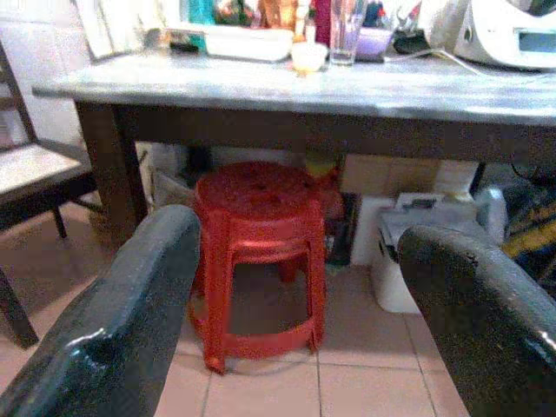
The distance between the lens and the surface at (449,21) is 39.7 inches.
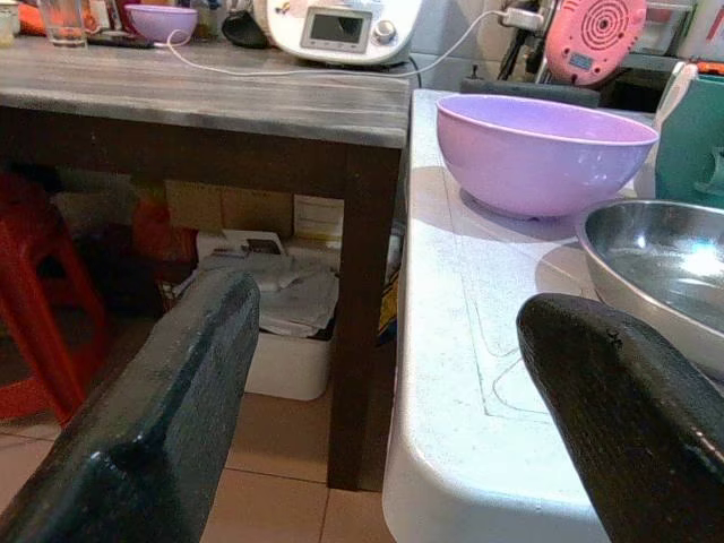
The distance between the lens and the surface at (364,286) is 24.9 inches.
